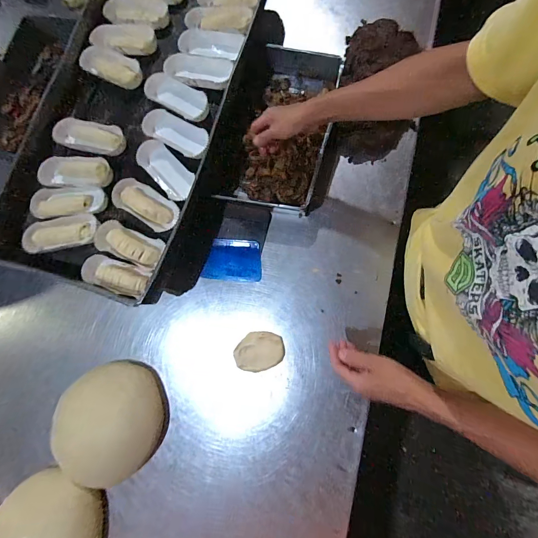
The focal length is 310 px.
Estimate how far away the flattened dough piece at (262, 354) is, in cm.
62.3
